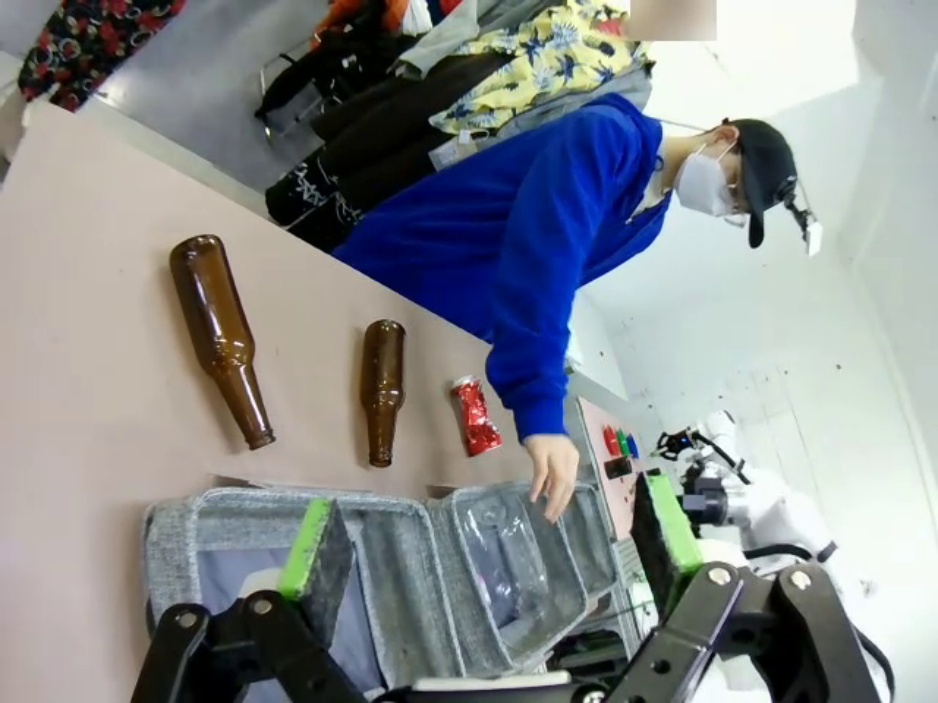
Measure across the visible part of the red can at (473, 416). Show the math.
True size ≈ 12.4 cm
Endpoints: (461, 378), (485, 452)
Size in the image = √((485 − 461)² + (452 − 378)²) = 78 px
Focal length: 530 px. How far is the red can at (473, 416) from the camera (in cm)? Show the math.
Distance from the camera = focal length × true size ÷ size in the image = 530 × 12.4 ÷ 78 = 84.3 cm
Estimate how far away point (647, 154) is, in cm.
80.4
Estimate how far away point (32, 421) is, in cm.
27.3
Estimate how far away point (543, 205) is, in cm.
72.2
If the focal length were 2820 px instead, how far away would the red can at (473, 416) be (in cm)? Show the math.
Distance from the camera = focal length × true size ÷ size in the image = 2820 × 12.4 ÷ 78 = 448.3 cm
